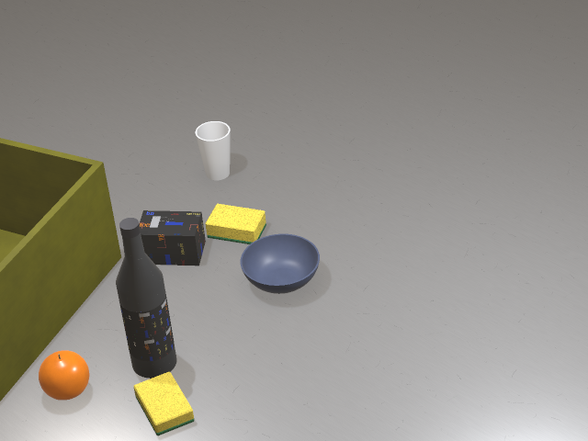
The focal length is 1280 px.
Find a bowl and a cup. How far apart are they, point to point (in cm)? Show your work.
Bowl: at (280, 263), depth: about 233.6 cm
Cup: at (214, 149), depth: about 249.9 cm
Gap across the image: about 25.3 cm
Depth gap = 249.9 - 233.6 = 16.3 cm
Total distance = sqrt(gap across the image^2 + depth gap^2) = sqrt(25.3^2 + 16.3^2) = 30.1 cm
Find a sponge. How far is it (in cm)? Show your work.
Pixel: (235, 223)
Opposite edges: (208, 220), (263, 228)
Apparent size = sqrt((263 - 208)^2 + (228 - 220)^2) = 56 px
Real size: about 10.5 cm
Depth = focal length * real size / apparent size = 1280 * 10.5 / 56 = 240.0 cm
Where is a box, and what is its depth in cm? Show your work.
Pixel: (173, 237)
Opposite edges: (172, 211), (172, 265)
Apparent size = 265 - 211 = 54 px
Real size: about 9.8 cm
Depth = focal length * real size / apparent size = 1280 * 9.8 / 54 = 232.3 cm
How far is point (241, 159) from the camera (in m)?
2.61
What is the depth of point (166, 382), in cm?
208.7
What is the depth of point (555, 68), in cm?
280.0
